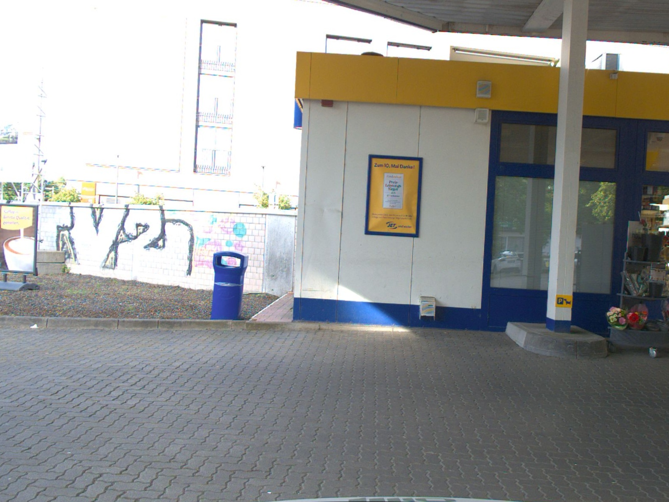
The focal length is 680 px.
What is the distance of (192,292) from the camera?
14876 millimetres

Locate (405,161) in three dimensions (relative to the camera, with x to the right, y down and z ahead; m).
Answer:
(0.98, -1.17, 9.20)

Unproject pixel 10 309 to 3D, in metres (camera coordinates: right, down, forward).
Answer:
(-4.85, 0.84, 10.37)

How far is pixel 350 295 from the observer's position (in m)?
9.27

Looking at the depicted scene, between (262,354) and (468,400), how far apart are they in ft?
8.66

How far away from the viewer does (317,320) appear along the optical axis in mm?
9296

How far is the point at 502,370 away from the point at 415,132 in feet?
11.6

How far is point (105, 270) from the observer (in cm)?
1771

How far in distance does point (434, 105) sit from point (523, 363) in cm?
356

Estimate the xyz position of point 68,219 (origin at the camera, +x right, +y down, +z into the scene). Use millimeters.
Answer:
(-7239, -826, 18783)

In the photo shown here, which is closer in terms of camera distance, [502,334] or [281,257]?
[502,334]

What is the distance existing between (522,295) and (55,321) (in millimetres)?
6423

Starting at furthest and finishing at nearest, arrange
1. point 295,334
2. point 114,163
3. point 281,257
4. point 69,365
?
point 114,163 > point 281,257 > point 295,334 > point 69,365

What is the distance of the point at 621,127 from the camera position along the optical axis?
29.8 feet

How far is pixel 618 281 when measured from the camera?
910 centimetres

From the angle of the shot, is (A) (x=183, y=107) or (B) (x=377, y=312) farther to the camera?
(A) (x=183, y=107)

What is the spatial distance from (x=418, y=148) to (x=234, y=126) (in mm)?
31786

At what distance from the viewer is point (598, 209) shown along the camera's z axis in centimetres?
918

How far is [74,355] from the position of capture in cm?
765

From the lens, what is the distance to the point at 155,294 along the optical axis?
44.2ft

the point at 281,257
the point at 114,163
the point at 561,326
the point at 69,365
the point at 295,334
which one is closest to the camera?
the point at 69,365

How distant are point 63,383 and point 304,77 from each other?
4.85 meters
